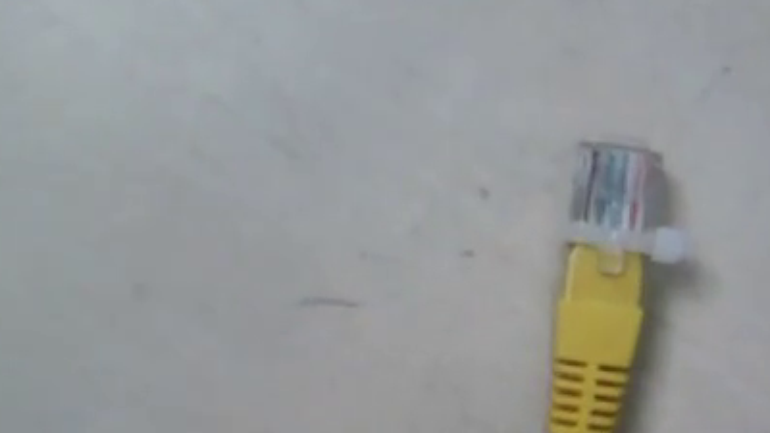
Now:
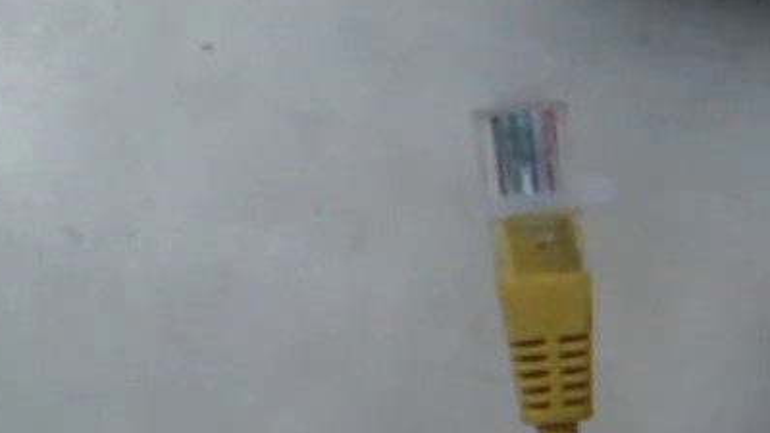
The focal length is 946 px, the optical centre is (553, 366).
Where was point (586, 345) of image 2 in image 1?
moved
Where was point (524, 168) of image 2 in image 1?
moved
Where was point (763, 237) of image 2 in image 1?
out of view
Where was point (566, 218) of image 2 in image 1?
moved
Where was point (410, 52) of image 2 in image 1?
out of view
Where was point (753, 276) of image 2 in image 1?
out of view
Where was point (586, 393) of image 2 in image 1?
moved
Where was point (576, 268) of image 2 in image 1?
moved
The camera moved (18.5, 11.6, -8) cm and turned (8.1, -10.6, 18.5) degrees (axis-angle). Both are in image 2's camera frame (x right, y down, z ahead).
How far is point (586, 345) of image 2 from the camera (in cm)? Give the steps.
In image 1: it moved, so can't triangulate
Depth by eye ≈ 11.5 cm
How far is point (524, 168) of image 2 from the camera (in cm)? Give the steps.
In image 1: it moved, so can't triangulate
Depth by eye ≈ 11.2 cm
